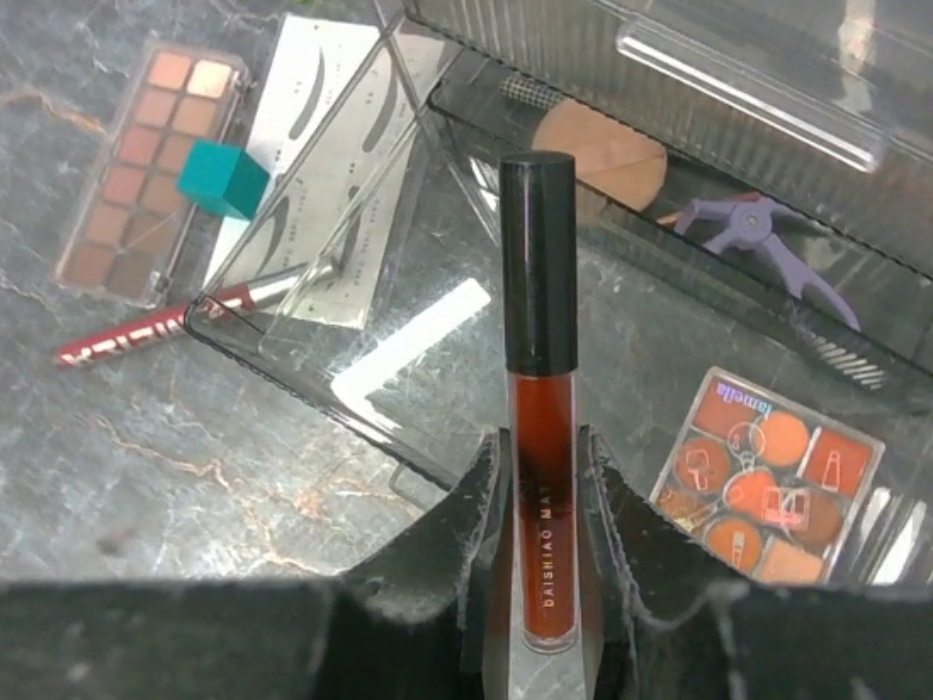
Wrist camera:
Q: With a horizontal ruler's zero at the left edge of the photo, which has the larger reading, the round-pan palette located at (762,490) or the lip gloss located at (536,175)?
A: The round-pan palette.
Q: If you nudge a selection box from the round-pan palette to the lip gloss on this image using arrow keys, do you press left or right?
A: Left.
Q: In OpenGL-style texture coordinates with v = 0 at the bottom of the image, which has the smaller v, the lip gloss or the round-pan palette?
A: The round-pan palette.
